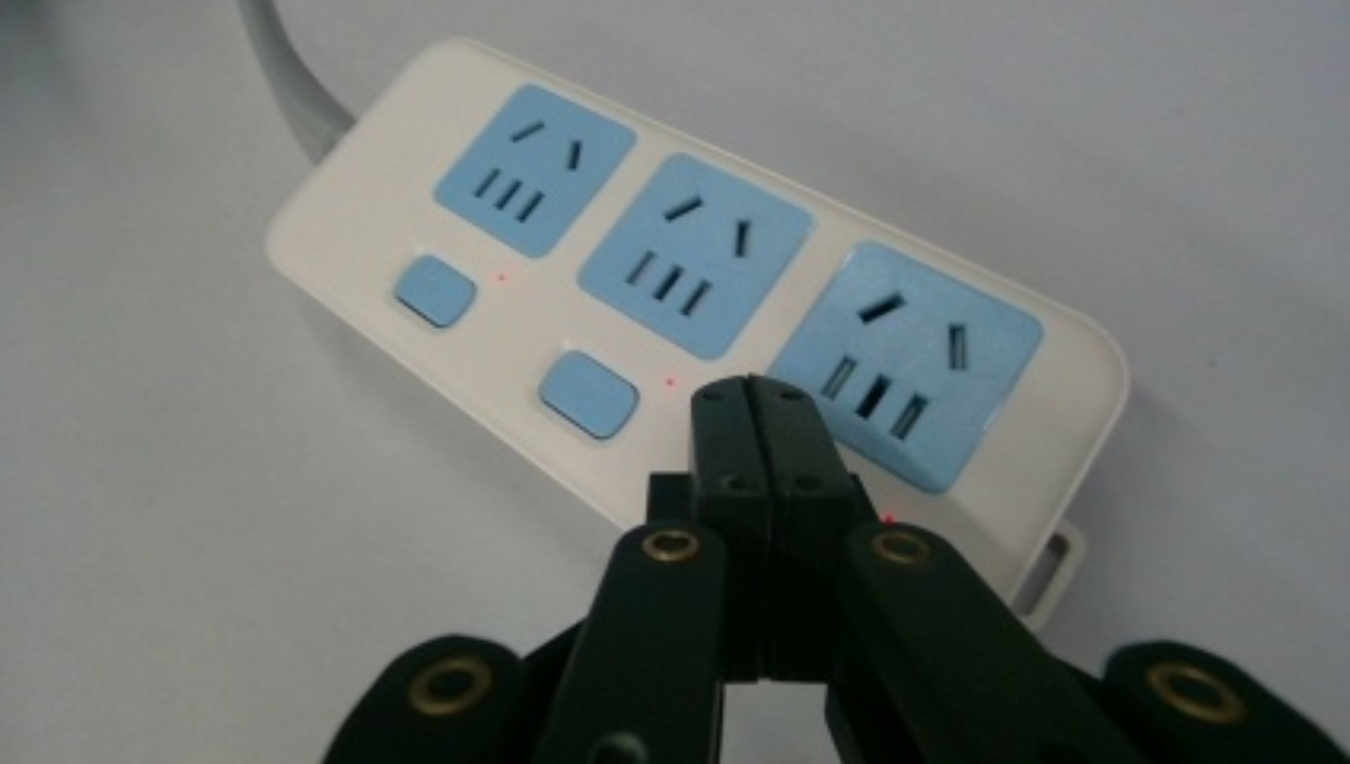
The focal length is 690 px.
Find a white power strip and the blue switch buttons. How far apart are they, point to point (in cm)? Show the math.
White power strip: at (482, 335), depth ≈ 13.2 cm
Blue switch buttons: at (587, 389), depth ≈ 12.3 cm
Offset across the image ≈ 2.4 cm
Depth offset = 13.2 - 12.3 = 0.9 cm
Straight-line distance = √(offset across the image² + depth offset²) = √(2.4² + 0.9²) = 2.6 cm
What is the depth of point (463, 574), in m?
0.147
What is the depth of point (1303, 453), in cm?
11.9
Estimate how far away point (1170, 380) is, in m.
0.129
